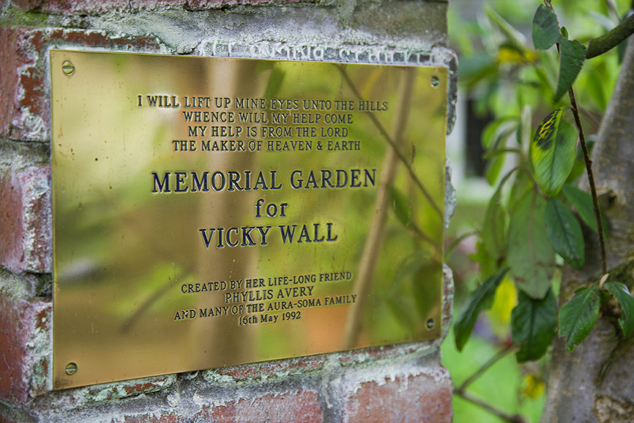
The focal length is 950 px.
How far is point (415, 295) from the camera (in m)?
0.70
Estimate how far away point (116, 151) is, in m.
0.60
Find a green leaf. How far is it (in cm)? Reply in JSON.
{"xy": [530, 247], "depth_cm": 73.4}
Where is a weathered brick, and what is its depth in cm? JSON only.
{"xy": [273, 368], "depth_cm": 66.3}
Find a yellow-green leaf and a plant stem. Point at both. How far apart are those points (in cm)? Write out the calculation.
Yellow-green leaf: pixel (553, 152), depth: about 61.7 cm
Plant stem: pixel (589, 181), depth: about 66.8 cm
Gap across the image: about 4.2 cm
Depth gap = 66.8 - 61.7 = 5.1 cm
Straight-line distance = sqrt(gap across the image^2 + depth gap^2) = sqrt(4.2^2 + 5.1^2) = 6.6 cm
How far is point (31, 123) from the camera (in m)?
0.58
